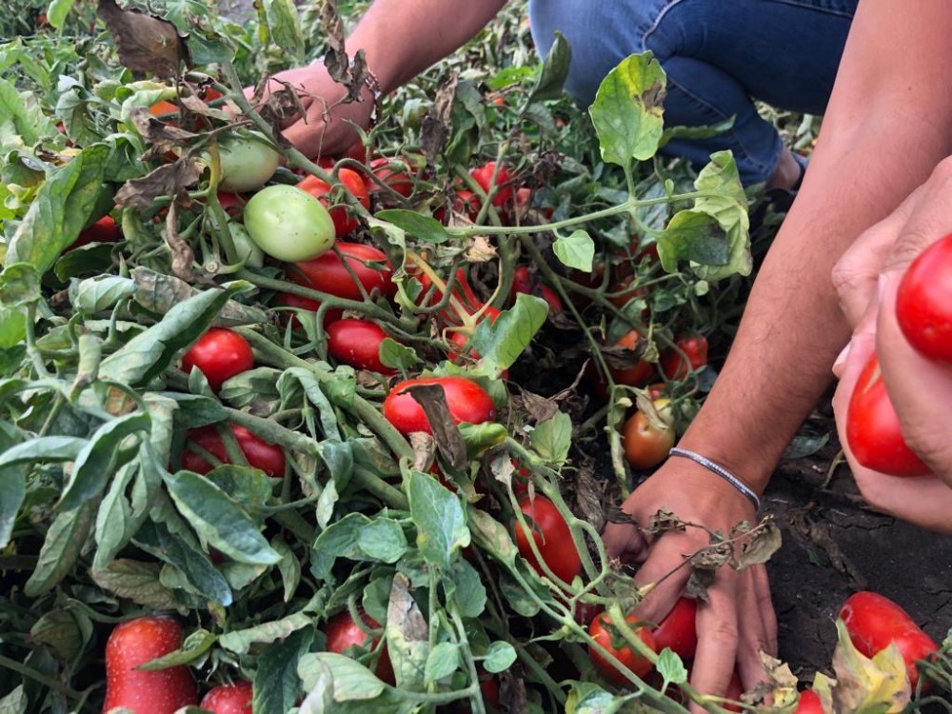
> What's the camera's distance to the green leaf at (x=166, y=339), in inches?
25.5in
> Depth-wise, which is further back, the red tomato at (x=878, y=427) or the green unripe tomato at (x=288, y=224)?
The green unripe tomato
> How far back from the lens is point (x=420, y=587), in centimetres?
68.8cm
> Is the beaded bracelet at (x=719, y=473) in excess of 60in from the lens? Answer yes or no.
No
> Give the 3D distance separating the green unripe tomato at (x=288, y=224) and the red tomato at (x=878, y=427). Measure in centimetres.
38.0cm
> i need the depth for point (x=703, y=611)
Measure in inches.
30.1in
